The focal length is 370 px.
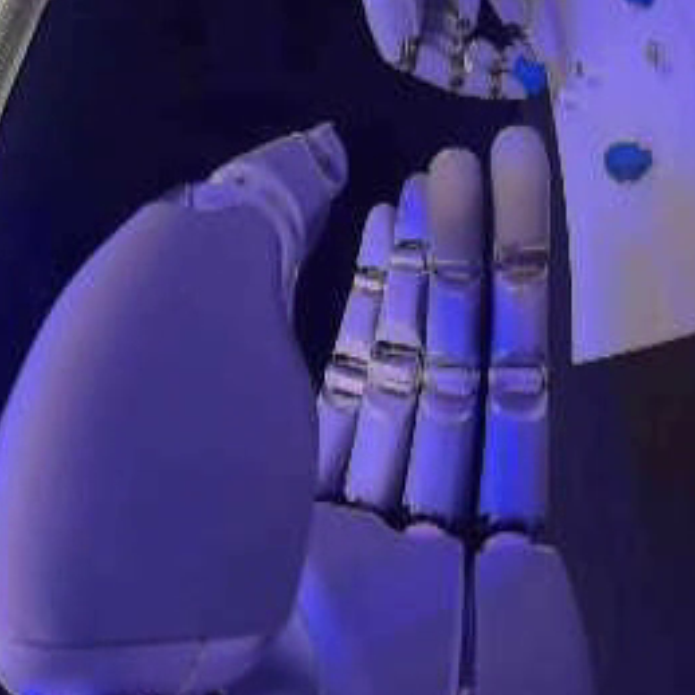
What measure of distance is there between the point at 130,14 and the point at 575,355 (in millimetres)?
1350

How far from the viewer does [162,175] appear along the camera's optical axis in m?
0.74

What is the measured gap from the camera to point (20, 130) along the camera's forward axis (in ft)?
2.72

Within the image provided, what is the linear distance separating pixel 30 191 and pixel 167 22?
0.61 m

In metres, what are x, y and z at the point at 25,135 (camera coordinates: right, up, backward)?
(-1.085, 0.564, -0.821)

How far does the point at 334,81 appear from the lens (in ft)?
2.35

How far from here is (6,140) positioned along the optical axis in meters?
0.83

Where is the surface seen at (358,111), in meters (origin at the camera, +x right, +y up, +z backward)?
(0.034, 0.390, -0.696)

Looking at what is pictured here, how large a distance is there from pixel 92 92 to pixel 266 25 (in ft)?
1.91

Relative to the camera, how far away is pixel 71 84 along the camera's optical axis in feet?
2.69

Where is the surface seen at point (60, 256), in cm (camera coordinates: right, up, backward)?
(-75.3, 17.8, -74.8)

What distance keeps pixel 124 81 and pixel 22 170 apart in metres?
0.45

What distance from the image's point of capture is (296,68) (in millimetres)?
732

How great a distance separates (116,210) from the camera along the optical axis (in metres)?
0.74

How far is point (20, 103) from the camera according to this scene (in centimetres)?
84.9

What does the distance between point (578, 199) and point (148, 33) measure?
1150 mm

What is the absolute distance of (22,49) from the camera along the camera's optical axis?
88.4 centimetres

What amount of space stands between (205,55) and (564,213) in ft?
2.95
